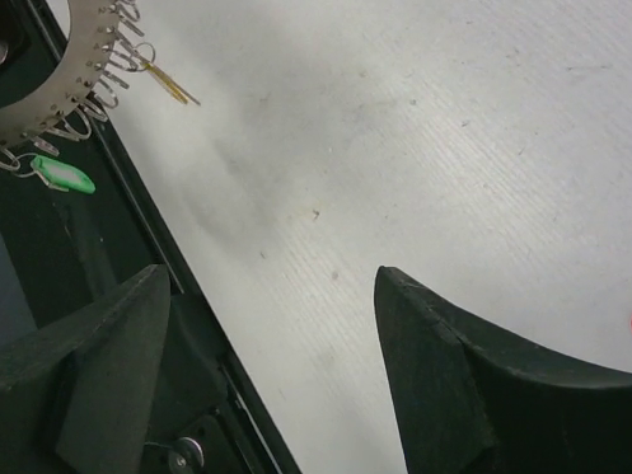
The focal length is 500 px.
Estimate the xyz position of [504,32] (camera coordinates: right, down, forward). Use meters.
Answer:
(0.123, -0.134, 0.329)

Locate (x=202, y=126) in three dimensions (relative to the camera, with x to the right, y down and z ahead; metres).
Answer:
(-0.092, -0.090, 0.398)

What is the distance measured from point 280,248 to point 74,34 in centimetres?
19.5

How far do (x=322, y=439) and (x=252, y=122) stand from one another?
0.23m

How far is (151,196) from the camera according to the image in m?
0.41

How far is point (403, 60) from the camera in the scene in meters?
0.35

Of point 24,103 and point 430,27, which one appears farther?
point 430,27

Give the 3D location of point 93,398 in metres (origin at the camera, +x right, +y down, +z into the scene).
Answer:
(-0.040, 0.029, 0.087)

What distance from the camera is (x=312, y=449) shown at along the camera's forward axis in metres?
0.34

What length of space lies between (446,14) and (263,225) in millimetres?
195

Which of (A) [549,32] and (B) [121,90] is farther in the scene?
(B) [121,90]

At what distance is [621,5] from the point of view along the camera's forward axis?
12.14 inches

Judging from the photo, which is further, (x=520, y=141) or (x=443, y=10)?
(x=443, y=10)

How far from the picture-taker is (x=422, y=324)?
104mm

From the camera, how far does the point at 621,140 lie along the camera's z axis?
0.982ft

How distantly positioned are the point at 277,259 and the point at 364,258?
6.3 cm

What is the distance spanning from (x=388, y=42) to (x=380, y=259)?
0.509ft

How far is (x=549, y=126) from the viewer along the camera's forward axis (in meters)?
0.31

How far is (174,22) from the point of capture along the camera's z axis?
1.390 feet

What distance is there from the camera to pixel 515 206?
0.31m

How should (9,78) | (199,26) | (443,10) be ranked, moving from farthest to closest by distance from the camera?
1. (9,78)
2. (199,26)
3. (443,10)

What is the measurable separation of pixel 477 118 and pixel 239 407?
0.26 metres

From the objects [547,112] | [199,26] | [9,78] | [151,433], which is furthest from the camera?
[9,78]
